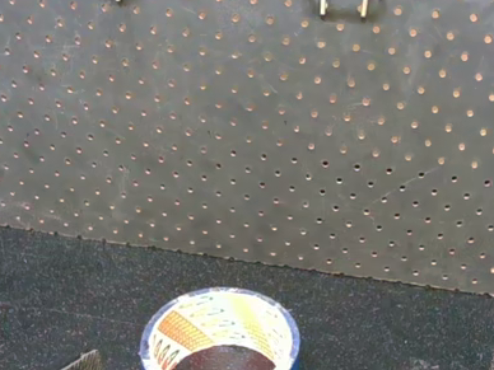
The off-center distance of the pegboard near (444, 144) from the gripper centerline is four inches to the right.
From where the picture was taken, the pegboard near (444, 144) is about thirteen inches away.
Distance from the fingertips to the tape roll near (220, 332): eight inches.
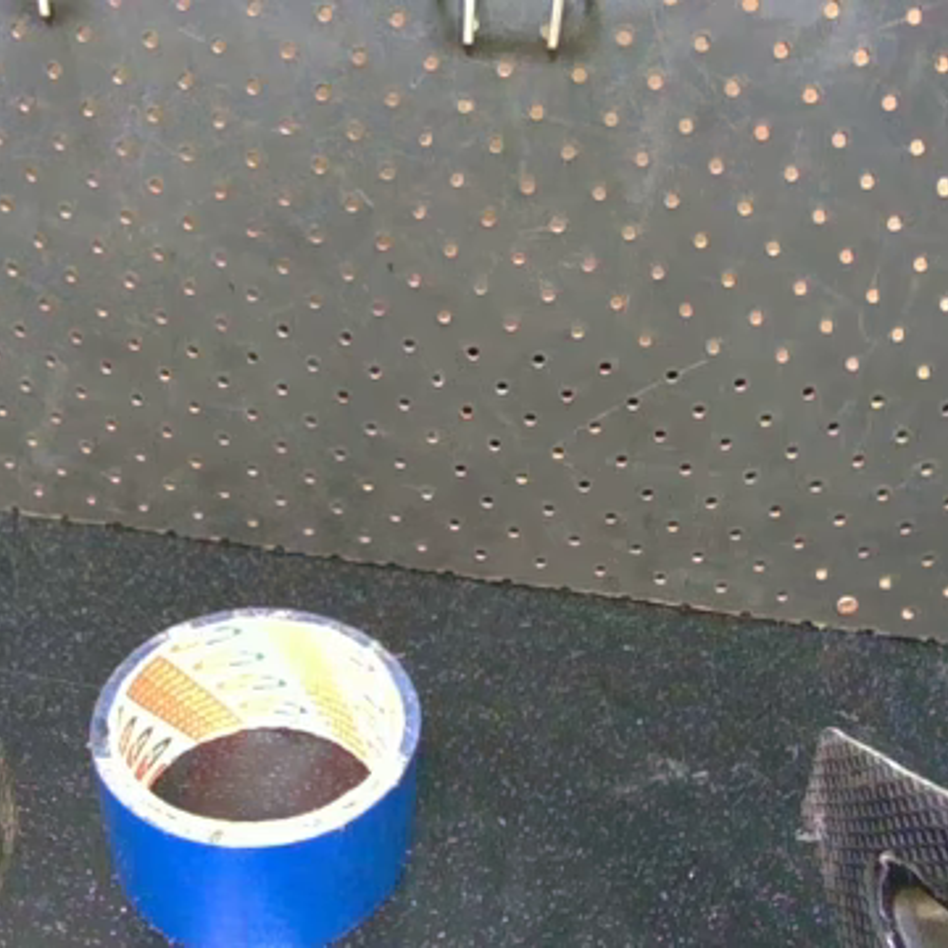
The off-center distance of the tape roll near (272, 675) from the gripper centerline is two inches to the left.
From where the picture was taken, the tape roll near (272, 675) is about eleven inches away.
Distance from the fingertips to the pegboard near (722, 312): ten inches.
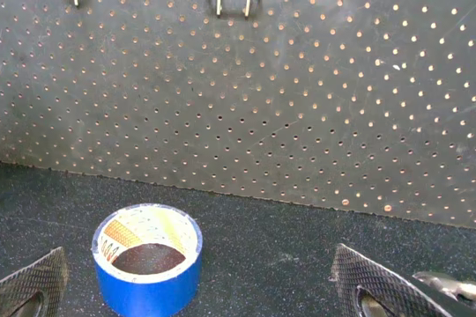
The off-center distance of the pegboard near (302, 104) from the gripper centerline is four inches to the right.
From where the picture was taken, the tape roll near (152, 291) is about eight inches away.
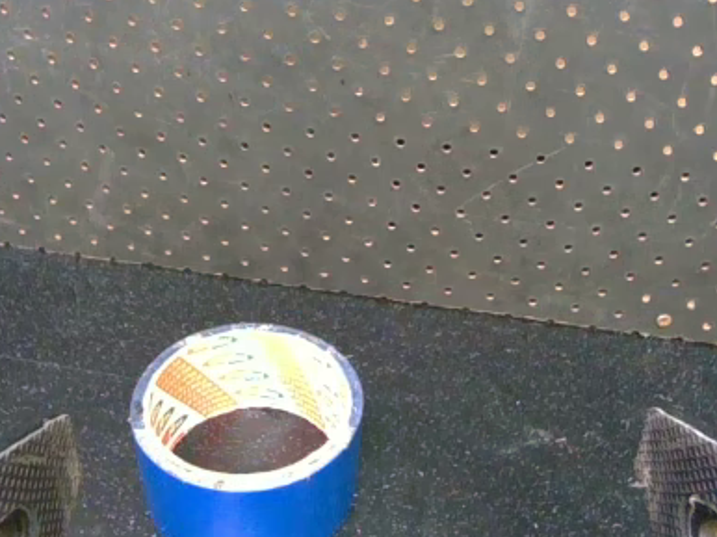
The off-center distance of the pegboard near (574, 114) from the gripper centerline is four inches to the right.
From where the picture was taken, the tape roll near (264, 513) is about eight inches away.
